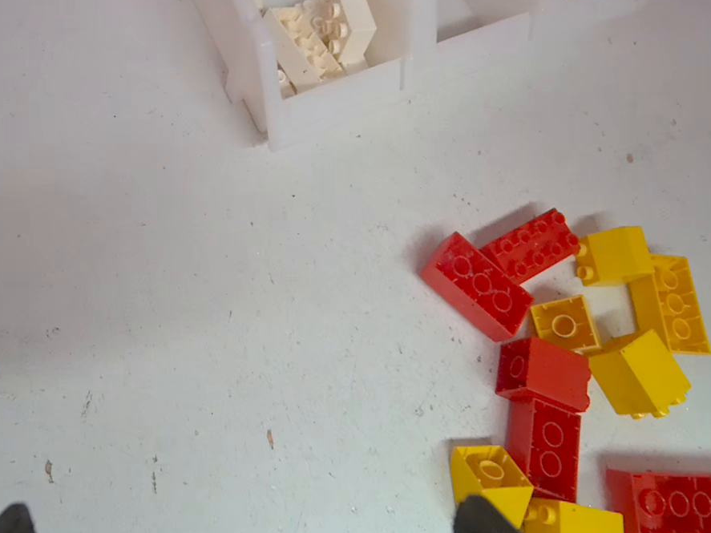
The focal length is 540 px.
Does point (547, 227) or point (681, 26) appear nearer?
point (547, 227)

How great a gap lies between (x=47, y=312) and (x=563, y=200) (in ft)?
1.225

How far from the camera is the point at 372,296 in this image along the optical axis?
1.205ft

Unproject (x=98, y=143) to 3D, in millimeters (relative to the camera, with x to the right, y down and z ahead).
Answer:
(-170, -77, 326)

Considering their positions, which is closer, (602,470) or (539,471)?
(539,471)

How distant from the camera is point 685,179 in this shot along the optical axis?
0.497 metres

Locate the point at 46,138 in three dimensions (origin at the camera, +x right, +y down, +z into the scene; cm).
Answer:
(-20.2, -7.8, 31.4)

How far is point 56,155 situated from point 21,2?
0.119 metres

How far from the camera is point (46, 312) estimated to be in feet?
0.943

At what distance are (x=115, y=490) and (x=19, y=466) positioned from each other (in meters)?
0.053

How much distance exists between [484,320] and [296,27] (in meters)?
0.226

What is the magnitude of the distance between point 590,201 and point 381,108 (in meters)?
0.172

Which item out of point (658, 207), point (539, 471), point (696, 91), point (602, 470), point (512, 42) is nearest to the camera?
point (539, 471)

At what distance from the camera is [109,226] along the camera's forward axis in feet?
1.031

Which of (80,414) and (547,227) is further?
(547,227)

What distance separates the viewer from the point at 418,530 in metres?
0.335

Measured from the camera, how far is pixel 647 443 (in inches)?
16.08

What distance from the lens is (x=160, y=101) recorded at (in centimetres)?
35.0

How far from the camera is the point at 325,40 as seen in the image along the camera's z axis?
0.392m

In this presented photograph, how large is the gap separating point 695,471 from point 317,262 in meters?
0.276

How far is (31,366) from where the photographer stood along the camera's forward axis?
0.909 feet

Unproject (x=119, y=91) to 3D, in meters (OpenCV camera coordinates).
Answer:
(-0.163, -0.113, 0.341)

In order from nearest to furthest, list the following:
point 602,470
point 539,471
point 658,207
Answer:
1. point 539,471
2. point 602,470
3. point 658,207
